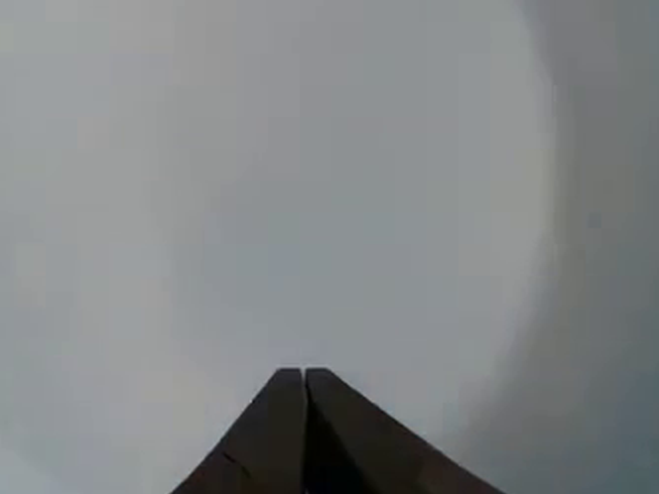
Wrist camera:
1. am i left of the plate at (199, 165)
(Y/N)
N.
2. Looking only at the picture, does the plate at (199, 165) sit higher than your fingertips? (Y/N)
Y.
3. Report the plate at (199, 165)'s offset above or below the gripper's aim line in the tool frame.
25 mm up.
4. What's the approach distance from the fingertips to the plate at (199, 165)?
Approx. 77 mm.
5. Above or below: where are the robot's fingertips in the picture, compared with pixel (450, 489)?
Above.
